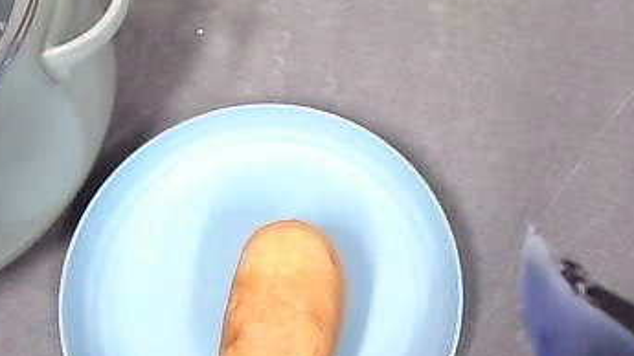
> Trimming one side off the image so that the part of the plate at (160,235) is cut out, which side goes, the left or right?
left
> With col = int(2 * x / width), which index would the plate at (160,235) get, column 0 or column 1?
column 0
